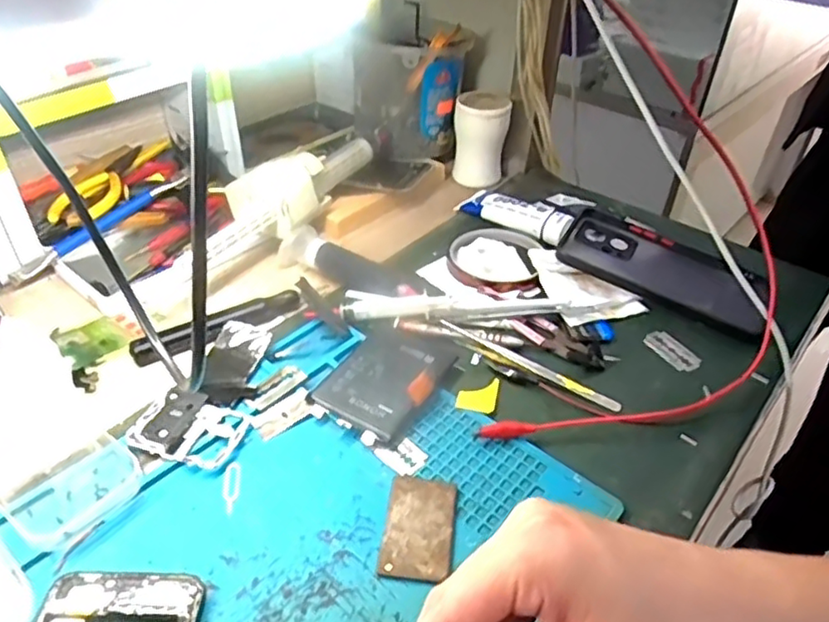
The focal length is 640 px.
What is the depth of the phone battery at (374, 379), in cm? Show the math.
Opposite edges: (413, 335), (351, 424)
Real size ≈ 7.3 cm
Apparent size = sqrt((413 - 351)^2 + (424 - 335)^2) = 108 px
Depth = focal length * real size / apparent size = 640 * 7.3 / 108 = 43.3 cm
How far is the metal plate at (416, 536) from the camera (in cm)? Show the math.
Opposite edges: (427, 479), (411, 580)
Real size ≈ 5.5 cm
Apparent size = sqrt((427 - 411)^2 + (580 - 479)^2) = 102 px
Depth = focal length * real size / apparent size = 640 * 5.5 / 102 = 34.5 cm
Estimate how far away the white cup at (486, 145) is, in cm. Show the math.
Opposite edges: (486, 91), (473, 188)
Real size ≈ 9.9 cm
Apparent size = sqrt((486 - 473)^2 + (188 - 91)^2) = 98 px
Depth = focal length * real size / apparent size = 640 * 9.9 / 98 = 64.7 cm
